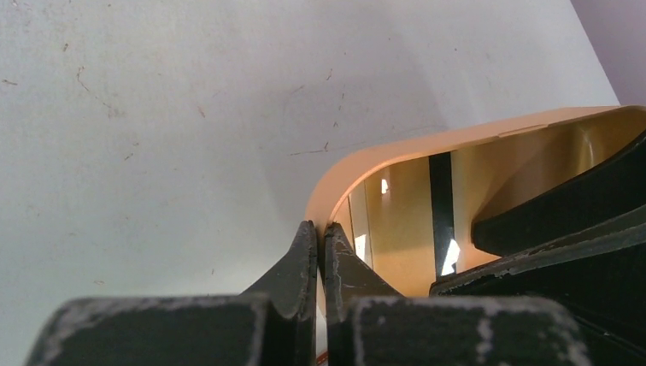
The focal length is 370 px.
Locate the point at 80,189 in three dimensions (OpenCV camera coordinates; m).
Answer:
(-0.137, 0.004, 0.208)

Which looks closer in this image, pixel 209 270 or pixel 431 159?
pixel 431 159

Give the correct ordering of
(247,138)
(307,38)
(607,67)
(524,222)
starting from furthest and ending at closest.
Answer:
(607,67) → (307,38) → (247,138) → (524,222)

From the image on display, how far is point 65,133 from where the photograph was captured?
214mm

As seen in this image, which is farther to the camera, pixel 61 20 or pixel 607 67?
pixel 607 67

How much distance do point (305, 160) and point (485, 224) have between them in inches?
4.88

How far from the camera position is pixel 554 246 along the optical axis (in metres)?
0.107

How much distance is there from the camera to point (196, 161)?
23.4 cm

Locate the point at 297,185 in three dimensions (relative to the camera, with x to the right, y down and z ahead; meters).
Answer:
(-0.017, 0.002, 0.250)

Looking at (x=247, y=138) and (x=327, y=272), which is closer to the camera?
(x=327, y=272)

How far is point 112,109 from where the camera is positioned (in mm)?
227

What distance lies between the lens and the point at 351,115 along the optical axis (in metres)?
0.282

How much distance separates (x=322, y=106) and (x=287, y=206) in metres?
0.083

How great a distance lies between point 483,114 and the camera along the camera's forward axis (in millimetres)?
329

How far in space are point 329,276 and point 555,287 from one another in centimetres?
7.0

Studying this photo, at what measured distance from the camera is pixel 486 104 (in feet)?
1.097

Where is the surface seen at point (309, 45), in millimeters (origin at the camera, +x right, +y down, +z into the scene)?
(-10, -108, 290)

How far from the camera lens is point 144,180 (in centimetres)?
22.0

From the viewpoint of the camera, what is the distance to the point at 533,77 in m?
0.368

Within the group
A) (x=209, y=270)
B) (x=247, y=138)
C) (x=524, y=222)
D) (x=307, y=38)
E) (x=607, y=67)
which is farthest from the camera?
(x=607, y=67)

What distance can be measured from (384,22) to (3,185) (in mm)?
296

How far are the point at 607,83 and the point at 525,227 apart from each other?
345mm

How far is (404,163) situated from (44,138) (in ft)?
0.663
